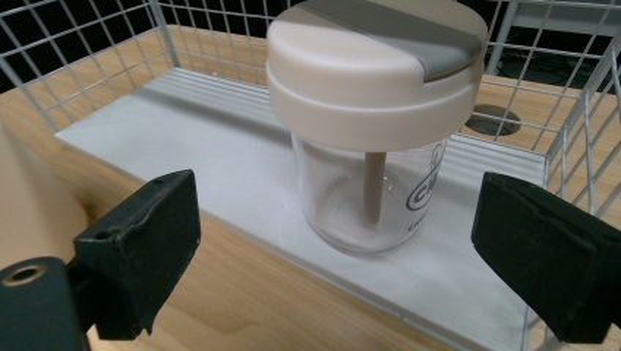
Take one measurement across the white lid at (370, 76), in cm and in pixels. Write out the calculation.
Physical span ≈ 7.3 cm
Edges: (268, 76), (479, 76)
Apparent span = 479 - 268 = 211 px
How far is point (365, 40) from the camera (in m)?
0.103
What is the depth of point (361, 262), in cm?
17.5
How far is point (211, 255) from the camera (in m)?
0.206
